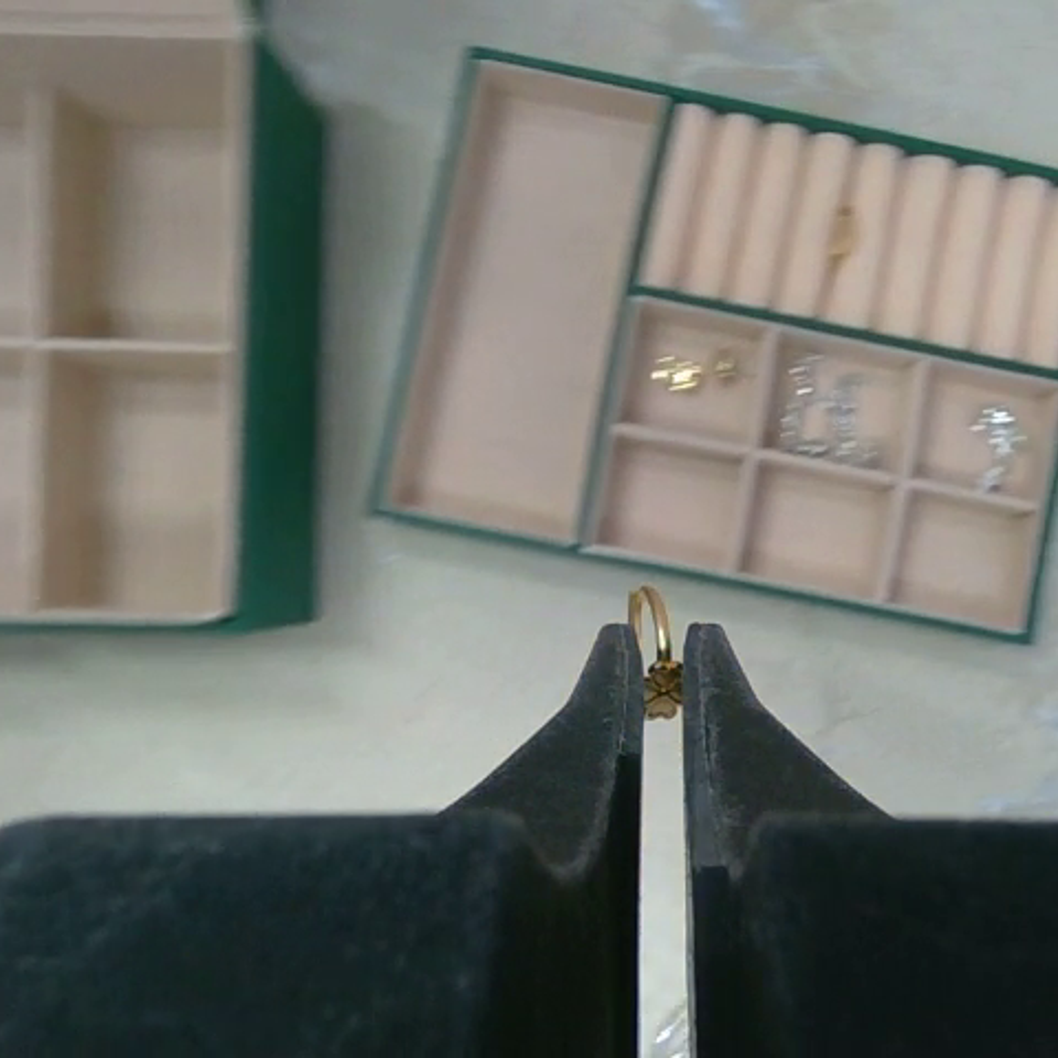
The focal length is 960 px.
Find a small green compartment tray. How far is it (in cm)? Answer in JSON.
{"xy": [521, 309], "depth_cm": 32.1}
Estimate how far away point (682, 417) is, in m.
0.320
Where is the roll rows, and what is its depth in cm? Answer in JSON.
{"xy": [843, 228], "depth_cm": 31.0}
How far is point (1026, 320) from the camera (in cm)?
31.1
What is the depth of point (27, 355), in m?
0.293
